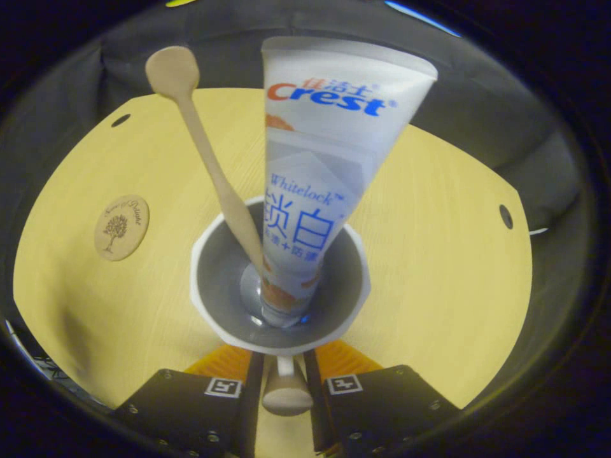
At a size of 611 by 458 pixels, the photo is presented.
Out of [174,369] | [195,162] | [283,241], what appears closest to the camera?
[283,241]

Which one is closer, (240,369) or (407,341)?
(240,369)

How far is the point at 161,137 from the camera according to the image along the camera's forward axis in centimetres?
24.6

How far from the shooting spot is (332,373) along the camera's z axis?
2.96 inches

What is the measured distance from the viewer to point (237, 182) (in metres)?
0.219

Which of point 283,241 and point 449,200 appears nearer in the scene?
point 283,241

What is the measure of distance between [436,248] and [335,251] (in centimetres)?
17.0

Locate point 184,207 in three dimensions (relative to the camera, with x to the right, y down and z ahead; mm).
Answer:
(-133, -28, 198)

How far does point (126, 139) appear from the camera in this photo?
24.2 centimetres

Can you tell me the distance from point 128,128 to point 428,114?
64.9 cm

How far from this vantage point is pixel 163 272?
165mm

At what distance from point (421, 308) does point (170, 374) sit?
0.219 metres

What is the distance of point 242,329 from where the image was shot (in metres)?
0.093

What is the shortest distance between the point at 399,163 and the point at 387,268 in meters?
0.173

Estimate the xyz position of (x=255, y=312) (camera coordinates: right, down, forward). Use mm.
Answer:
(-37, 73, 144)

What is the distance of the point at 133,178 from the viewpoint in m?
0.207

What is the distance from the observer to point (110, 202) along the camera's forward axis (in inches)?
7.33
